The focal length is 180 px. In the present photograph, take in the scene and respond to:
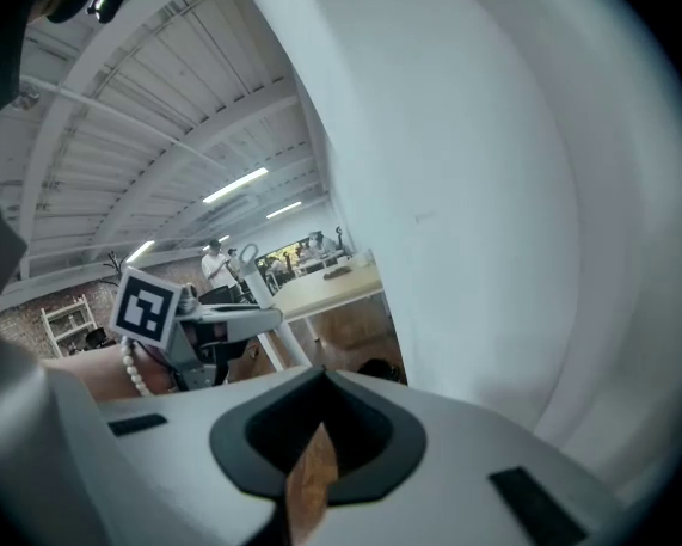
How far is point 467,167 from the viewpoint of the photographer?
9.5 cm

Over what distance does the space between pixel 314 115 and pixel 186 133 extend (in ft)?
5.362

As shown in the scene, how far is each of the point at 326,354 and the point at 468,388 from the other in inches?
66.65

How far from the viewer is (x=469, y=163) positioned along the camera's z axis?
0.091 metres

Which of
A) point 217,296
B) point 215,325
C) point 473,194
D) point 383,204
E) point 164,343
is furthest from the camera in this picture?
point 217,296

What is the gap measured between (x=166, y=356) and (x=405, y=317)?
44.0cm

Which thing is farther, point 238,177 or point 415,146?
point 238,177

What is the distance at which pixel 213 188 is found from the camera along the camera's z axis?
3066 millimetres

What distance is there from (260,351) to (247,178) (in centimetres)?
256.9

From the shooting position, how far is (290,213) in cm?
470.5

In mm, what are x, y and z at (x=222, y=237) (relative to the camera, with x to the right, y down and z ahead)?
(-3444, -1061, 4606)

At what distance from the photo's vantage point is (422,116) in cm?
10.7

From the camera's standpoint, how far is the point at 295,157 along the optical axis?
10.348 feet

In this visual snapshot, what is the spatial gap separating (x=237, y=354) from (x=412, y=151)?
1.067 ft

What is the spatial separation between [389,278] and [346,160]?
31.4 cm

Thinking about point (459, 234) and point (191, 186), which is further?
point (191, 186)

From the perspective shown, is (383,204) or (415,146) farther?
(383,204)

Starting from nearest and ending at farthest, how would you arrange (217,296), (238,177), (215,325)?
(215,325)
(217,296)
(238,177)

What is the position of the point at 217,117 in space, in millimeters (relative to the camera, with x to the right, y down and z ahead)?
(-1399, -1834, 1439)

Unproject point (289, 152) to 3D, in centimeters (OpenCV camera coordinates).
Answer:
(-98.8, -241.2, 311.5)

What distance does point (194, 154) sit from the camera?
62.03 inches

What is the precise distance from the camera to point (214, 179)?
9.185 ft

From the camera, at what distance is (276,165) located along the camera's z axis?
3.164 meters
